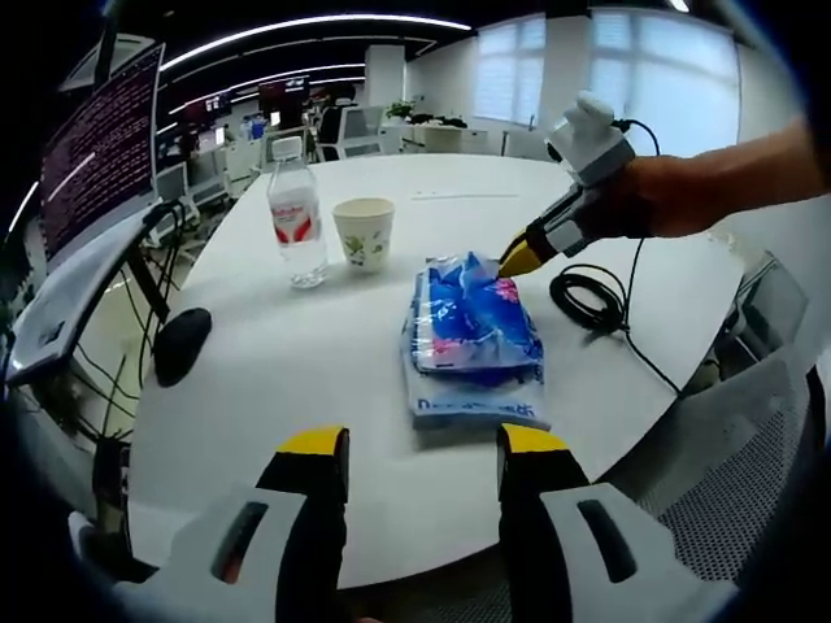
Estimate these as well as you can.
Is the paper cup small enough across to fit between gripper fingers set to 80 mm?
yes
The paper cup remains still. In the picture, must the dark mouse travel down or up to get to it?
up
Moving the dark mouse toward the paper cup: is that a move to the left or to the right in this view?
right
